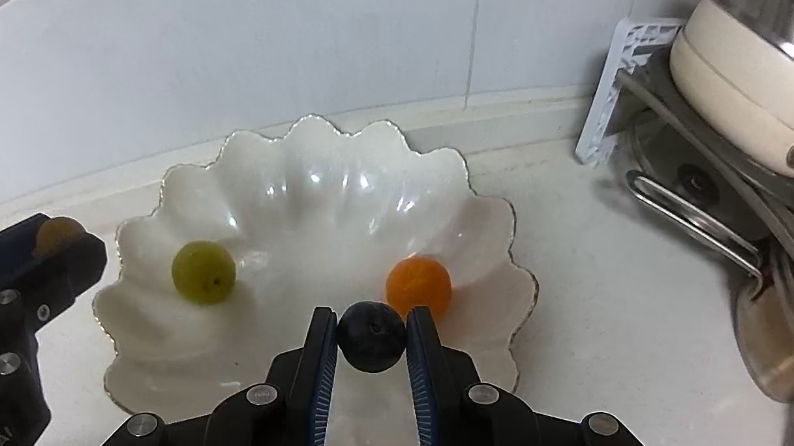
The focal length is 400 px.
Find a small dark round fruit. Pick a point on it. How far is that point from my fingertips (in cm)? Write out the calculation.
Where the fingertips would meet: at (374, 320), depth ≈ 12.9 cm
Small dark round fruit: at (370, 331), depth ≈ 11.5 cm
Forward = object depth − fingertip depth = 11.5 − 12.9 = -1.4 cm
Right of the fingertips ≈ -0.1 cm
Down from the fingertips ≈ -0.1 cm
Total distance = √(forward² + right² + down²) = √((-1.4)² + (-0.1)² + (-0.1)²) = 1.4 cm
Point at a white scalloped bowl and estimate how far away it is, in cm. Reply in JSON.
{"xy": [316, 210], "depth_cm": 33.5}
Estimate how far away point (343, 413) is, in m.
0.231
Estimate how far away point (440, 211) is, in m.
0.297
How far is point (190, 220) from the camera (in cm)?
30.1
